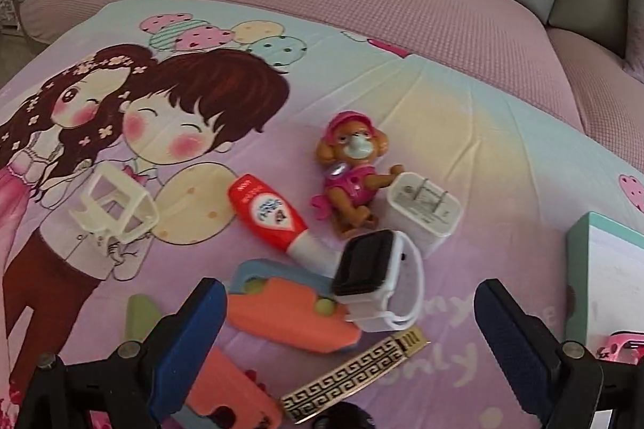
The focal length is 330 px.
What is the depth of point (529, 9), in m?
0.679
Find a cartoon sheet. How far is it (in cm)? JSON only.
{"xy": [191, 94], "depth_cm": 24.4}
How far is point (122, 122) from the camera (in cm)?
22.0
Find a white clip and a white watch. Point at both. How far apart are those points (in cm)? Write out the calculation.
White clip: at (129, 194), depth: about 16.3 cm
White watch: at (377, 281), depth: about 14.1 cm
Difference in the image plane: about 14.8 cm
Depth difference = 16.3 - 14.1 = 2.2 cm
Distance = sqrt(difference in the image plane^2 + depth difference^2) = sqrt(14.8^2 + 2.2^2) = 15.0 cm
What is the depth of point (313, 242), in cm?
18.0
